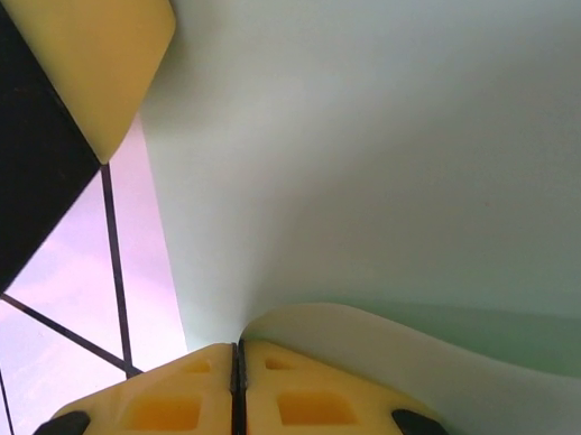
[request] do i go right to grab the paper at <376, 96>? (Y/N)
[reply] Y
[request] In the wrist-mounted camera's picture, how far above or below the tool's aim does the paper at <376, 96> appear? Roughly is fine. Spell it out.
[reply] up fifty-seven millimetres
